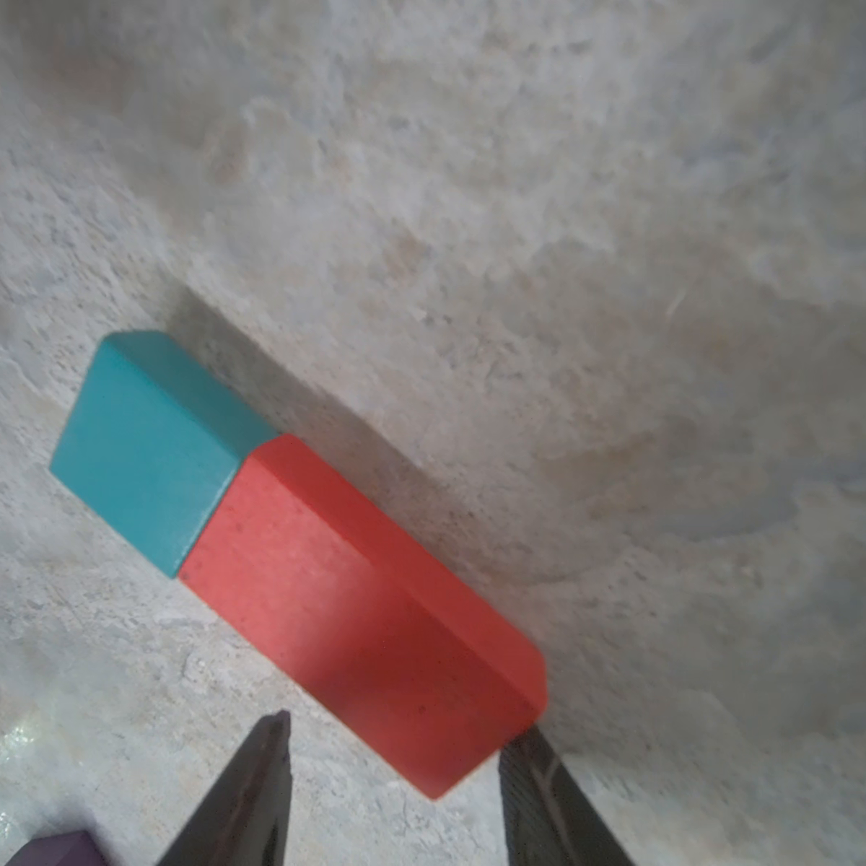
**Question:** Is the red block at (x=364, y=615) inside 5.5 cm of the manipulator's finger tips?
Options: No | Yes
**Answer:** Yes

